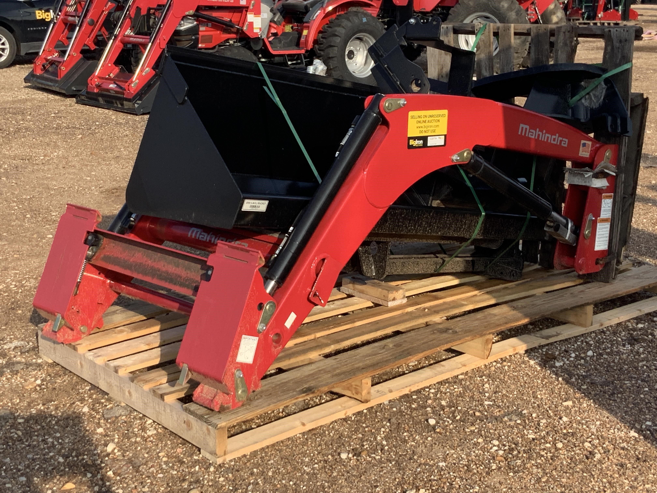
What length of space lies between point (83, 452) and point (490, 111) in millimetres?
2226

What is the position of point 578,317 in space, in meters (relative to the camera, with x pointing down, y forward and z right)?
(0.38, 4.13, 1.35)

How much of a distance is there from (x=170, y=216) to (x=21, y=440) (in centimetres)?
107

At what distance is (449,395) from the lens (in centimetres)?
343

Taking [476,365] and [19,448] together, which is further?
[476,365]

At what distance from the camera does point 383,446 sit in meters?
3.01

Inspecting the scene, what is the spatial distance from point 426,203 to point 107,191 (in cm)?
366

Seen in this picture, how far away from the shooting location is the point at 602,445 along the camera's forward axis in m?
3.04

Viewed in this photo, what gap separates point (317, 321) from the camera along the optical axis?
3.86 meters

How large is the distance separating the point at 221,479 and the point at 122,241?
45.4 inches

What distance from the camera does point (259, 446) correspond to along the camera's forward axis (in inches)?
114

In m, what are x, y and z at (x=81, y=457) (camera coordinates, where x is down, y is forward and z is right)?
(0.80, 2.93, -0.94)

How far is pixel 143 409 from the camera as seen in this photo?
124 inches

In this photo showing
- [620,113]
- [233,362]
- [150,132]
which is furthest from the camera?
[620,113]

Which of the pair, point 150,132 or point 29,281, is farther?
point 29,281

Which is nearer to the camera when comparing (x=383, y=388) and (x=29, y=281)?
(x=383, y=388)

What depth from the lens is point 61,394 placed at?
3398 millimetres

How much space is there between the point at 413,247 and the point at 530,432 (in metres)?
1.82

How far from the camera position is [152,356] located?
3367 mm

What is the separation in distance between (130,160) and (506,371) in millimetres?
5258

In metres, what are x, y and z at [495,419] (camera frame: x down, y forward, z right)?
(0.73, 3.23, 0.70)

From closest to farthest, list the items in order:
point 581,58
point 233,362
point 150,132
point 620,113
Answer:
point 233,362, point 150,132, point 620,113, point 581,58

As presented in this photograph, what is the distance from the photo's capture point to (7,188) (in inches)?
271
